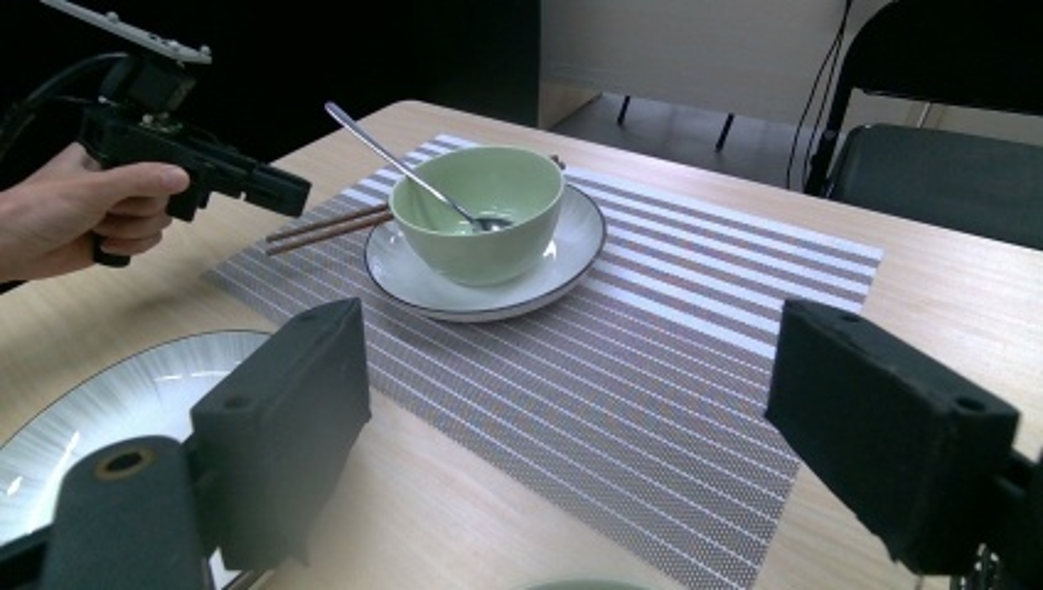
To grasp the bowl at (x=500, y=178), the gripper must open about 11.6 cm.
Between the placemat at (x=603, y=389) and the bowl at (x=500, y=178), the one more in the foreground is the placemat.
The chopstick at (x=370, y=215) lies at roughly 42.6 cm from the camera.
